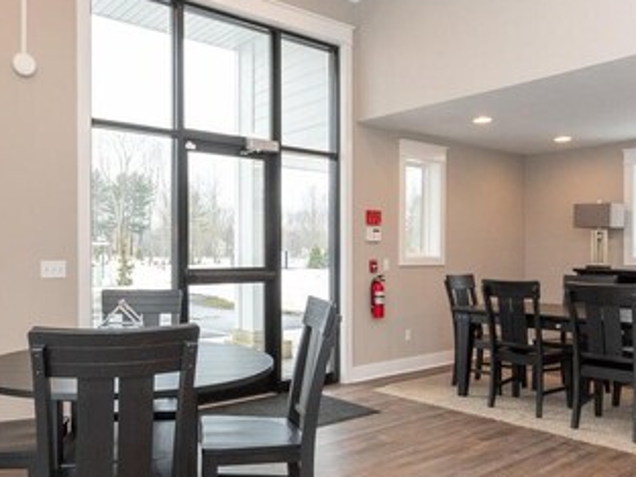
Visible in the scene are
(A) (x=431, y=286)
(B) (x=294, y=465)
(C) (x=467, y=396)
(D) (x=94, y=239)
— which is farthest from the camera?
(A) (x=431, y=286)

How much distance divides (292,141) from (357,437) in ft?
8.66

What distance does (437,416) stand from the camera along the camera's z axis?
4.58 meters

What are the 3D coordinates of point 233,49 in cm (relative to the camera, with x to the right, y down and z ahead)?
(-70, -155, 520)

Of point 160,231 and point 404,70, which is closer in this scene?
point 160,231

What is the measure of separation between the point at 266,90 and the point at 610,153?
412 centimetres

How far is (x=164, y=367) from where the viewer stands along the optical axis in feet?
5.74

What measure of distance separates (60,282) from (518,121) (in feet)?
13.9

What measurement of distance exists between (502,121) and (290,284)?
251 cm

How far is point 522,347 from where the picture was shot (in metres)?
4.81

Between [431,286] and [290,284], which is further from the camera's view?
[431,286]

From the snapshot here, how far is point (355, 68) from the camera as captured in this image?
234 inches

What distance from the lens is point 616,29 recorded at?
4.12 metres

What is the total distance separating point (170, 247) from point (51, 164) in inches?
41.5

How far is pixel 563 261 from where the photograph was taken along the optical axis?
7.47 m

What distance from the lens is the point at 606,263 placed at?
6.98m

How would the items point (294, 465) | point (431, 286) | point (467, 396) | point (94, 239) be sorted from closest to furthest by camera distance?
point (294, 465) → point (94, 239) → point (467, 396) → point (431, 286)

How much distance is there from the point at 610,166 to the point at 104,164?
5.48m

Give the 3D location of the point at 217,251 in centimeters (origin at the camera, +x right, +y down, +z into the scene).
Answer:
(-81, 11, 497)

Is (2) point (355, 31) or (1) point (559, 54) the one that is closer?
(1) point (559, 54)

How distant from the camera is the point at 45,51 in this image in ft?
13.2

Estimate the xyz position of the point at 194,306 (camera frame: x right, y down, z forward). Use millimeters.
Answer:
(-965, 537, 4831)

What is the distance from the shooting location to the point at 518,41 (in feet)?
15.3
